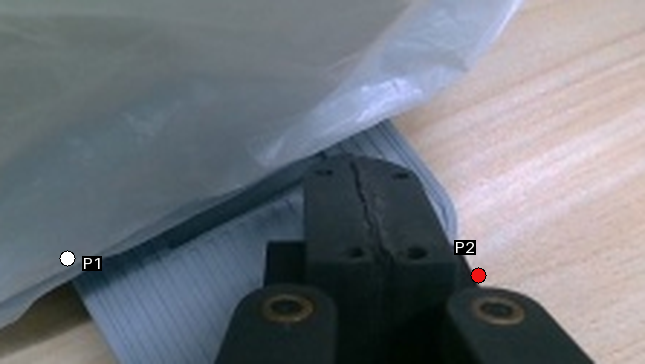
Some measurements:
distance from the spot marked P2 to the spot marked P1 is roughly 8 cm
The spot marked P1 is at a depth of 9 cm.
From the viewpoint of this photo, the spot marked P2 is 13 cm away.
